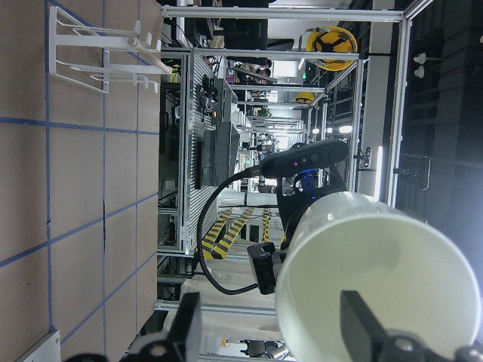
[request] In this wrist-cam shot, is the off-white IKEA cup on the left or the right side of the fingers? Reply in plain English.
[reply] Right.
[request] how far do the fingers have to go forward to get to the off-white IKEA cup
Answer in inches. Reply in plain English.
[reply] Close to 3.7 inches.
